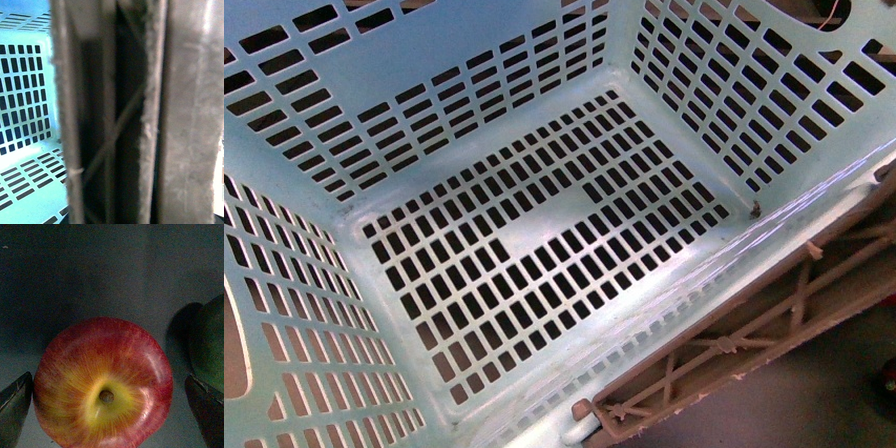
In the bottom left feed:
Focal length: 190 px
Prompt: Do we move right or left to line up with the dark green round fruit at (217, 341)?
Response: Right.

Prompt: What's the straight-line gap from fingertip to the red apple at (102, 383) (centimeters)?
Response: 1.3 cm.

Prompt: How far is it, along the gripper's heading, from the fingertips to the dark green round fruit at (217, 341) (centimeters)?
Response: 2.9 cm.

